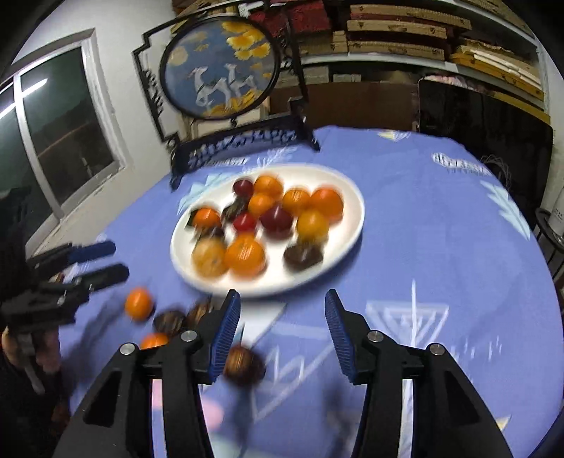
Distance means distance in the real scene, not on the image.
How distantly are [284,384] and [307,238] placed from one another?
0.492 ft

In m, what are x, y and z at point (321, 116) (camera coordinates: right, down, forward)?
(0.213, -0.711, 1.093)

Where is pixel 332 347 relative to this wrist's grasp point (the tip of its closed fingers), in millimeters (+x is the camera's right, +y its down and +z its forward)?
(40, 55, 37)

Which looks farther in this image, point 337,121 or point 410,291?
point 337,121

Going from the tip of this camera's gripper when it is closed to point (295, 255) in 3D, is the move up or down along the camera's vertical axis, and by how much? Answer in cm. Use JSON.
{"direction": "up", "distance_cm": 2.1}

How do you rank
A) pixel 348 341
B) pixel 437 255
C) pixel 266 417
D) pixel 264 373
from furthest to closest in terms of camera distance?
pixel 437 255 → pixel 264 373 → pixel 266 417 → pixel 348 341

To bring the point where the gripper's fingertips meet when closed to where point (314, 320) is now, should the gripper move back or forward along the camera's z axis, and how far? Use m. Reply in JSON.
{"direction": "forward", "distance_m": 0.061}

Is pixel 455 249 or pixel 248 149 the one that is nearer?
pixel 455 249

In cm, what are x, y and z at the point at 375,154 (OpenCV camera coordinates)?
(20.8, -19.5, 43.5)

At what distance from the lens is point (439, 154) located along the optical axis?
381mm

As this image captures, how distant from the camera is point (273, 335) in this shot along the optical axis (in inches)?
7.30

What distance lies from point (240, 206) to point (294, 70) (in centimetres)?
40.6

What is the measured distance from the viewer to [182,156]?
50.8 centimetres

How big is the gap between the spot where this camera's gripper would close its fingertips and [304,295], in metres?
0.088

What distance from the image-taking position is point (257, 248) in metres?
0.220

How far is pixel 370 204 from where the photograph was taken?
300 millimetres

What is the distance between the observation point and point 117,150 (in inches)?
40.08

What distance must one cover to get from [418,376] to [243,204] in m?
0.287

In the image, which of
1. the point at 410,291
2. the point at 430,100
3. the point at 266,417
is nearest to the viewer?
the point at 266,417

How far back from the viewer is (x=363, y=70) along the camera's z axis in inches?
34.35

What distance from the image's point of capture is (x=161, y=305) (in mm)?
228

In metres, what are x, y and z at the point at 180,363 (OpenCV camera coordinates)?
(-0.036, 0.043, 0.060)

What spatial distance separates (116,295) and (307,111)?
1.252 m

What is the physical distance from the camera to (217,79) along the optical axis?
16.03 inches

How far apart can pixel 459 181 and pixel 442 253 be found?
0.210m

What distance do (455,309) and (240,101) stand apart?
0.582 metres
